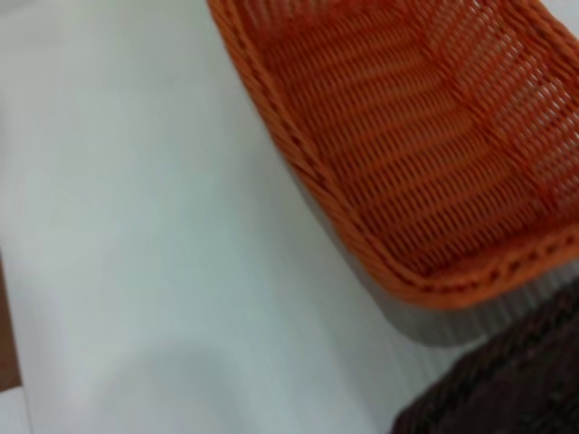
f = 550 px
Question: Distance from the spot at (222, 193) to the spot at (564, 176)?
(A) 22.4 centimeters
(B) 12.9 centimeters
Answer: (A)

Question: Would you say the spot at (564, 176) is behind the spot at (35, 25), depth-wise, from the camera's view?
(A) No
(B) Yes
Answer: (A)

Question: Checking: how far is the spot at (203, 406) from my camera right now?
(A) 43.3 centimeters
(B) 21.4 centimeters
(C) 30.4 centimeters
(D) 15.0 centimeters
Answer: (C)

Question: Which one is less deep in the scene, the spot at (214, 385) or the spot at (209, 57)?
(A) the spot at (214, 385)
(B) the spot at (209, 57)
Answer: (A)

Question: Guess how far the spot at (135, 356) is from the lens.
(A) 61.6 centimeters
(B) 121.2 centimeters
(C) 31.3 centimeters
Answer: (C)

